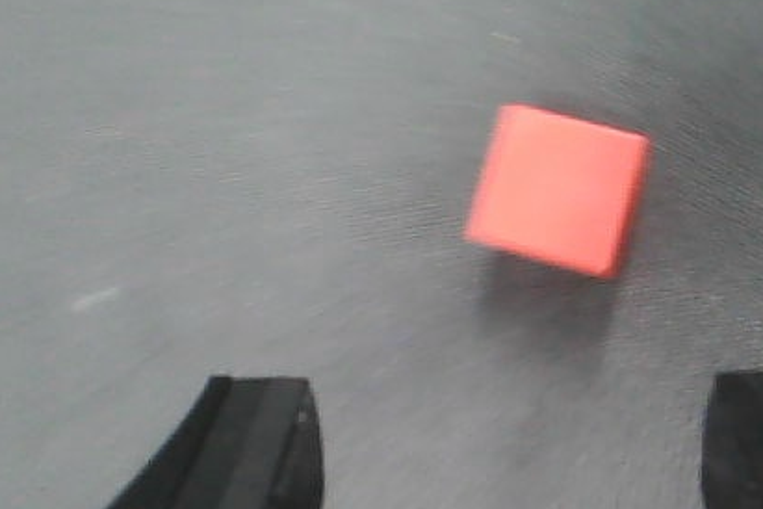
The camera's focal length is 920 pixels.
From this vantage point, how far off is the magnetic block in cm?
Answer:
Roughly 21.5 centimetres.
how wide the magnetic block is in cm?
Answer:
It measures about 3.6 centimetres.
